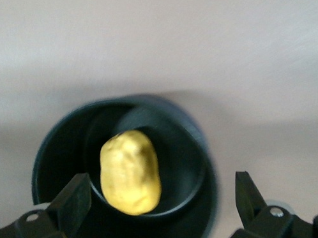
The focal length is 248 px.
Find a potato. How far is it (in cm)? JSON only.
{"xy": [129, 171], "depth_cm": 23.1}
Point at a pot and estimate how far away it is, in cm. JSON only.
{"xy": [184, 187], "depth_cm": 28.0}
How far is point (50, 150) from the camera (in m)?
0.231
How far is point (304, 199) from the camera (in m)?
0.285
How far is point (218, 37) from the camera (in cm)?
27.8
